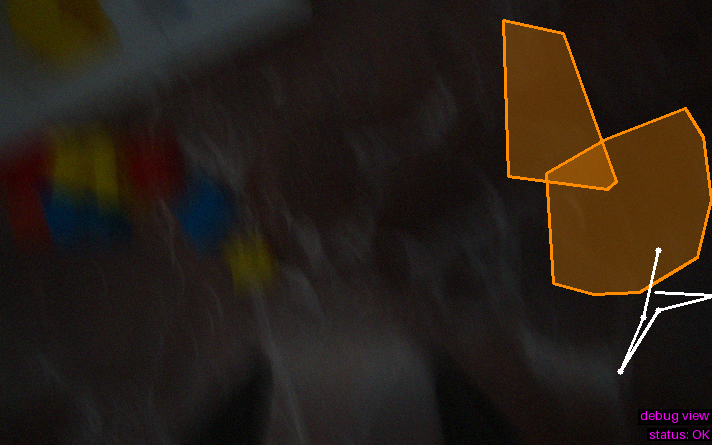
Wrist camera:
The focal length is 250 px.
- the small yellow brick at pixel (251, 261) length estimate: 0.035 m.
